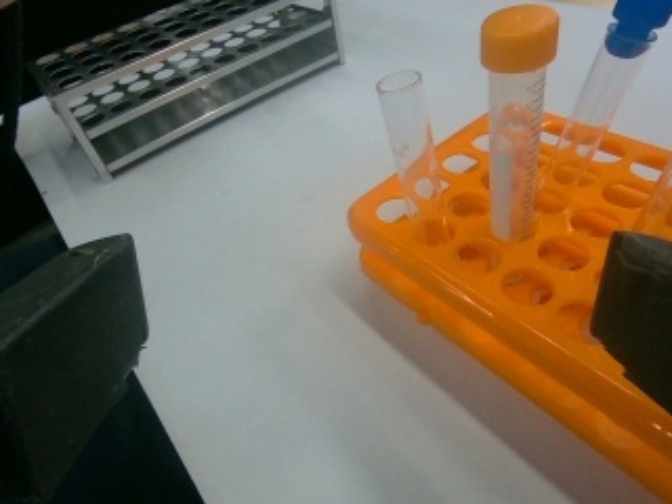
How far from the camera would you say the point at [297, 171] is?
About 32.4 centimetres
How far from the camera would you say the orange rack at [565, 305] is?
About 15.6 centimetres
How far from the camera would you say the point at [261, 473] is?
About 18.1 centimetres
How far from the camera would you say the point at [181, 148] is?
About 37.3 centimetres
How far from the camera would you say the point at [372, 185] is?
About 29.9 centimetres
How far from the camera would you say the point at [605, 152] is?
About 21.6 centimetres
